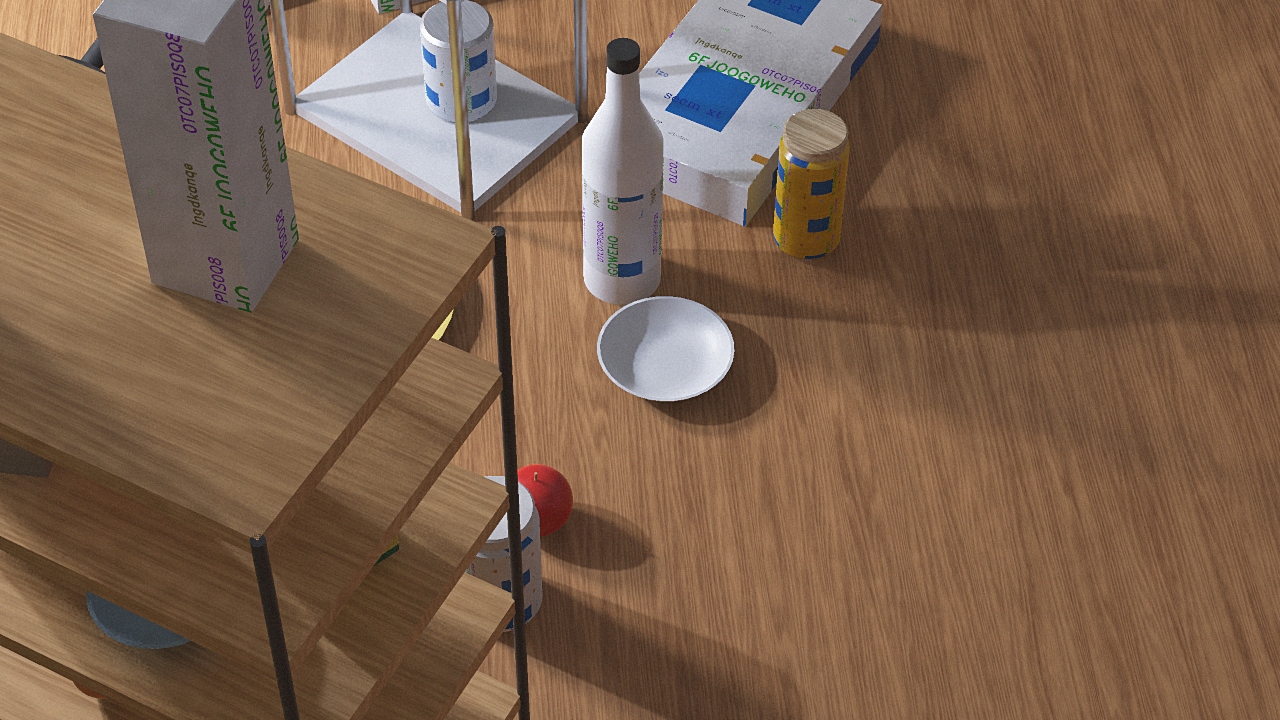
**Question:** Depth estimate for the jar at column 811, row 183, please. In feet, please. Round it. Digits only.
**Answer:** 8

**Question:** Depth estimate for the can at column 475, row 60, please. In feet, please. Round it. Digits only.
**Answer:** 8

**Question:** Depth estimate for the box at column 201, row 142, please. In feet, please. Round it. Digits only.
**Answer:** 4

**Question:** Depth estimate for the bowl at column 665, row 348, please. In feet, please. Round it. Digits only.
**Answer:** 8

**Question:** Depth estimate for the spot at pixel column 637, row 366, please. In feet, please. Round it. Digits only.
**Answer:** 8

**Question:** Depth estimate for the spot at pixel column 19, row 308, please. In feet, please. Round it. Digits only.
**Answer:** 5

